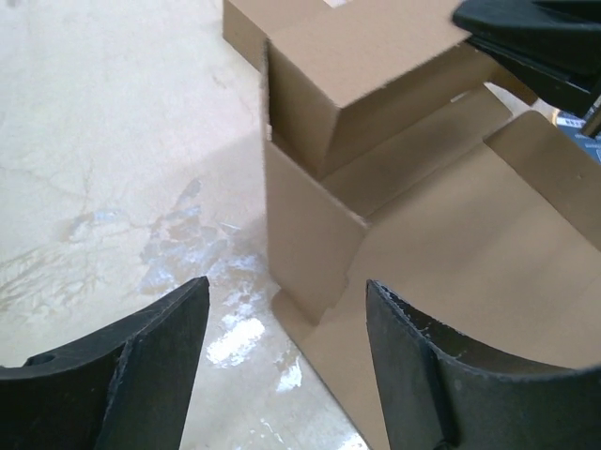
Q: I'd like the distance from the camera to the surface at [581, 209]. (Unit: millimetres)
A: It's roughly 380 millimetres from the lens.
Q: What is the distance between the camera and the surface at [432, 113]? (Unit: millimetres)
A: I'd estimate 430 millimetres.
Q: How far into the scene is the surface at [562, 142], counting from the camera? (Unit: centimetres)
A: The camera is 37.6 centimetres from the surface at [562, 142].
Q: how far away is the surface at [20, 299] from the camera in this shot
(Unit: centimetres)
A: Roughly 28.0 centimetres.
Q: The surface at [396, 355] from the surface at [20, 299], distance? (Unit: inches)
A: My estimate is 12.0 inches.
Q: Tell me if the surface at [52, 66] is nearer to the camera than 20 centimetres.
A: nope
